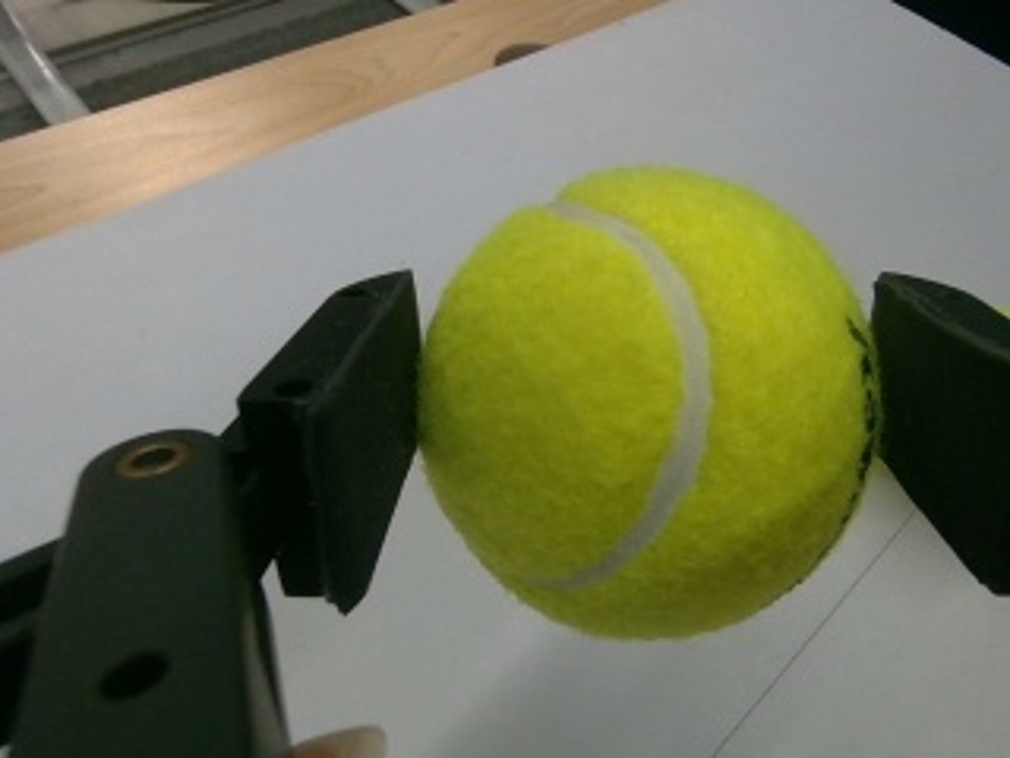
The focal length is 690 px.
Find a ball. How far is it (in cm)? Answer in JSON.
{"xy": [648, 405], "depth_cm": 8.2}
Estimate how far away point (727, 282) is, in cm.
8.4
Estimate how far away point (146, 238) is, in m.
0.275
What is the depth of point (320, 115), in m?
0.367
